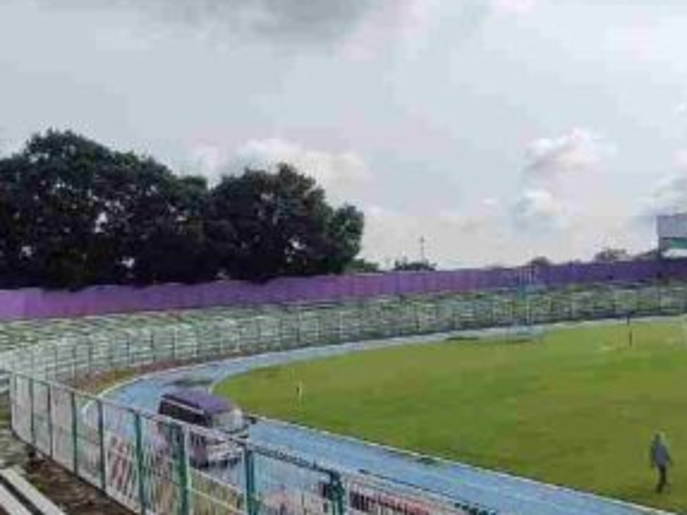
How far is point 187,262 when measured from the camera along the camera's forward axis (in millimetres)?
55024

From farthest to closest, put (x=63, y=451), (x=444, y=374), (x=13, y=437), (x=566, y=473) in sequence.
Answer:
1. (x=444, y=374)
2. (x=566, y=473)
3. (x=13, y=437)
4. (x=63, y=451)

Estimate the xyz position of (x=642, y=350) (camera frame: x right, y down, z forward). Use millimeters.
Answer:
(12183, 3889, 36587)

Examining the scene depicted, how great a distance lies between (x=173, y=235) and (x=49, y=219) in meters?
8.06

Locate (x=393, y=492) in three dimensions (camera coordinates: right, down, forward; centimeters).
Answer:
(44, 217, 786)

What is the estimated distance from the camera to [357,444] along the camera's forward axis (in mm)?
22574

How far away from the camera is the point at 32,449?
1261 cm

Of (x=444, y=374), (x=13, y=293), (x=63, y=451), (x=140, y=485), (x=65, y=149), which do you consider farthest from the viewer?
(x=65, y=149)

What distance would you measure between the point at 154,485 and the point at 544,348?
33483mm

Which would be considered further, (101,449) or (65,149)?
(65,149)

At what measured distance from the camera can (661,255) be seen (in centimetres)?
7251

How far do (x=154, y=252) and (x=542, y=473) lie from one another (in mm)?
39206

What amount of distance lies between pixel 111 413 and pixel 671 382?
2265 centimetres

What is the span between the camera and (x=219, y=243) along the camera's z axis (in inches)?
2218

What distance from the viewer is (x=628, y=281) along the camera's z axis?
71490 mm

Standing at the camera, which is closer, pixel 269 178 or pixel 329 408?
pixel 329 408

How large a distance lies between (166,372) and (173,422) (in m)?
29.2

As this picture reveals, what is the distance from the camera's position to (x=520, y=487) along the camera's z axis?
18.1 meters

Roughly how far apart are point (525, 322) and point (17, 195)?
1323 inches

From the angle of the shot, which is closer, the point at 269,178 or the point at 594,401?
the point at 594,401

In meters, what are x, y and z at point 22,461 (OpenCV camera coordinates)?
(-4.79, 3.04, 11.99)

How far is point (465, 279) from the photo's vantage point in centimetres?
7046

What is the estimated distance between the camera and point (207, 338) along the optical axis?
4121 cm
